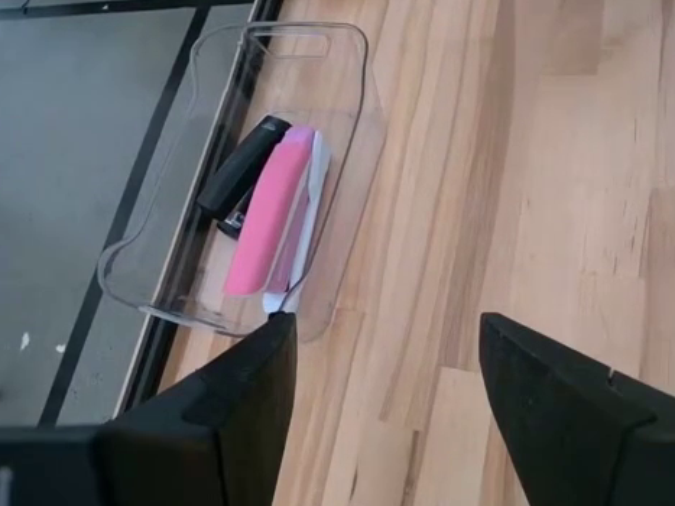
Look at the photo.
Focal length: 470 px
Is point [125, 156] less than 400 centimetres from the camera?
yes
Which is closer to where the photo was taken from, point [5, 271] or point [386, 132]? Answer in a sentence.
The closer one is point [386, 132].
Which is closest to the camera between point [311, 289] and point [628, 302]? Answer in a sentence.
That would be point [628, 302].
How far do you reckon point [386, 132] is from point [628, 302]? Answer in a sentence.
I'd say 25.1 centimetres.
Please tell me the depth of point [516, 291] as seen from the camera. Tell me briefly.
Somewhere near 36.2 centimetres.
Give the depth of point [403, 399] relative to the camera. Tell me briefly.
36.4 centimetres from the camera.
